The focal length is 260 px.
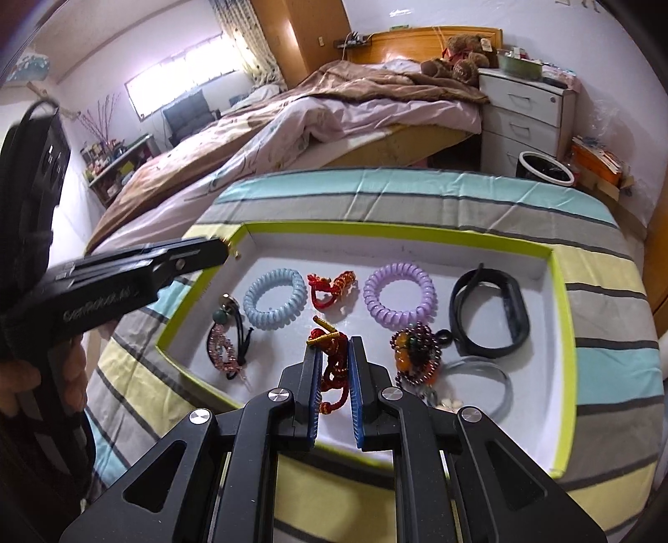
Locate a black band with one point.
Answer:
(489, 320)

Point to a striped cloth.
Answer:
(606, 364)

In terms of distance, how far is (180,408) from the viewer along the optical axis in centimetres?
16.2

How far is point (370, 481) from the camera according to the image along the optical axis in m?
0.110

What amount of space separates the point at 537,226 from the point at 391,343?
19.2 centimetres

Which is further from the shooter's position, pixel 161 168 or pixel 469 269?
pixel 161 168

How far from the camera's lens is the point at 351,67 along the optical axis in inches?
56.22

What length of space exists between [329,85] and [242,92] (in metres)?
1.339

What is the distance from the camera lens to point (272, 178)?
365 mm

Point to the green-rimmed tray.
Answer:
[562,334]

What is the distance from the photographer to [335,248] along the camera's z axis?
0.730 feet

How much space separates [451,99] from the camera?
776 millimetres

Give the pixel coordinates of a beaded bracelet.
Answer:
(418, 355)

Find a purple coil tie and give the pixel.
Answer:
(399, 295)

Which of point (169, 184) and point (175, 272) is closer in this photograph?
point (175, 272)

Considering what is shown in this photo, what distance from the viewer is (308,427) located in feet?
0.219

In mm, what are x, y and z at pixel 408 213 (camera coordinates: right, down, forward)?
(77, -67, 243)

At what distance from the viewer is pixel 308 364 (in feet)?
0.316

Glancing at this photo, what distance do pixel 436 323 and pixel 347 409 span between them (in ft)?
0.265

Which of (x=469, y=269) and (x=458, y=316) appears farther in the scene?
(x=469, y=269)

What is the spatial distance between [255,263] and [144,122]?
285.9 cm

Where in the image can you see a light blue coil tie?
[276, 299]

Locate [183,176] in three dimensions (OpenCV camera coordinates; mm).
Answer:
(-472, -330, 671)
